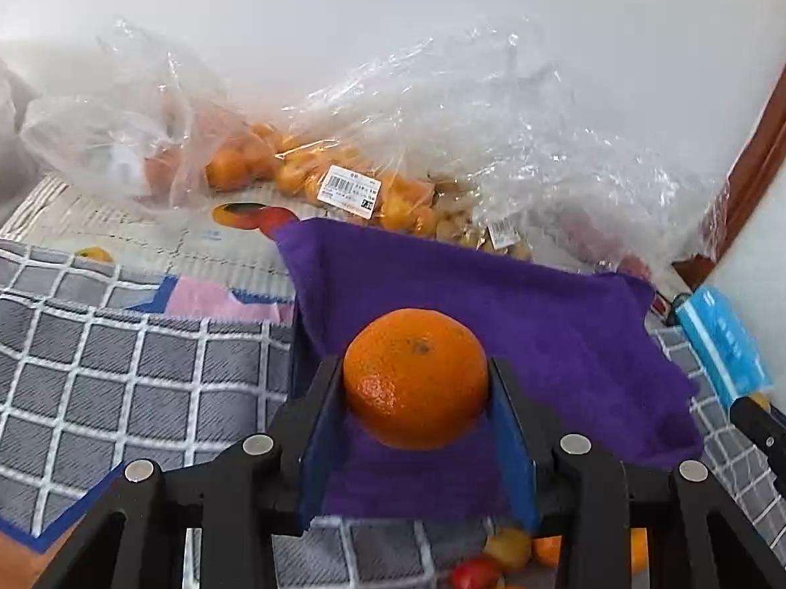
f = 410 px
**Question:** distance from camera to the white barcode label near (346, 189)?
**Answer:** Roughly 37.3 cm.

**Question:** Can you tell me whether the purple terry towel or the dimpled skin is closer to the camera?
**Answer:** The dimpled skin.

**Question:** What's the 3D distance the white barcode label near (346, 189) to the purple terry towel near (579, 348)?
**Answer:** Roughly 26.0 cm.

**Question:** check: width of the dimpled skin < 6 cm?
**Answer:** Yes.

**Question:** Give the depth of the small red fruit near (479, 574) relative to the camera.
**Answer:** Roughly 16.2 cm.

